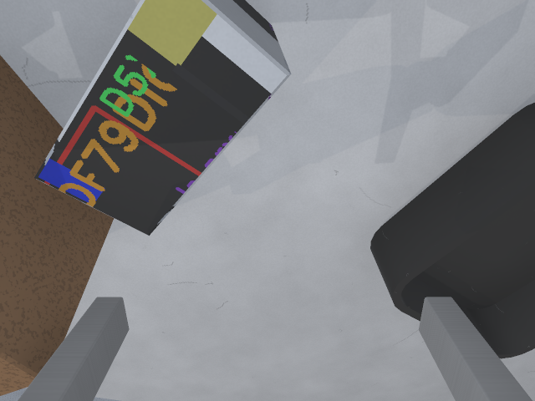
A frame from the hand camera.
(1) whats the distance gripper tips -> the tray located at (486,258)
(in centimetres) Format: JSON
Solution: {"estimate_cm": 15.6}
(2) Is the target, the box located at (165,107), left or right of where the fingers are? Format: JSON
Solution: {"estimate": "left"}
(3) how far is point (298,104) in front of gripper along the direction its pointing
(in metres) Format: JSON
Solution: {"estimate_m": 0.060}
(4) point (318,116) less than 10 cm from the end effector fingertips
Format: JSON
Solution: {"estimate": true}
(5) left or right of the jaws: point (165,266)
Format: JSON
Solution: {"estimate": "left"}
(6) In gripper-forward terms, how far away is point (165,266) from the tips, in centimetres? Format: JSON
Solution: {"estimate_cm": 7.5}
